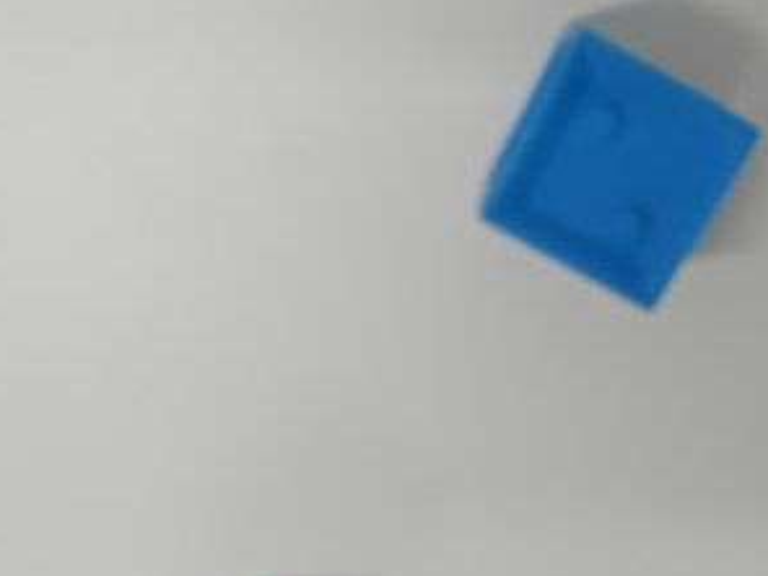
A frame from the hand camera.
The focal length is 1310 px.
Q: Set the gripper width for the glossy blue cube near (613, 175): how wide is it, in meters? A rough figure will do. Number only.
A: 0.06
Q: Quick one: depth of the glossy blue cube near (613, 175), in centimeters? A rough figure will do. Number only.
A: 34
